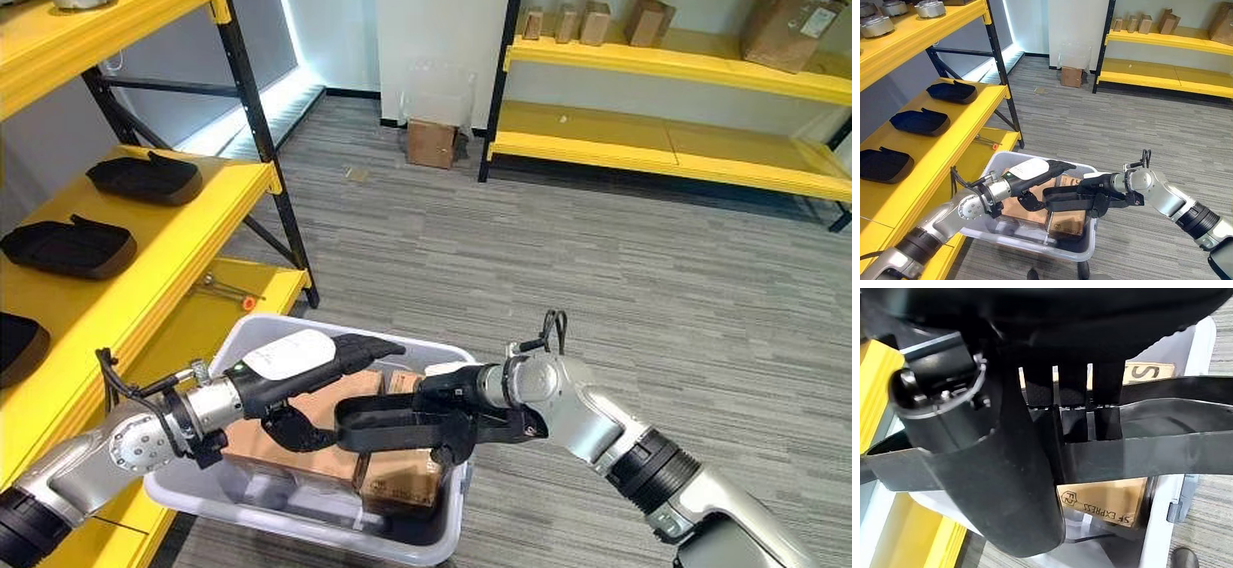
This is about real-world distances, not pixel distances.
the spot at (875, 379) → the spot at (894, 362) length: 2.4 inches
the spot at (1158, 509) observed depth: 10.3 inches
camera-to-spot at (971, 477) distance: 2.2 inches
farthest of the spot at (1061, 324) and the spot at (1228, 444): The spot at (1228, 444)
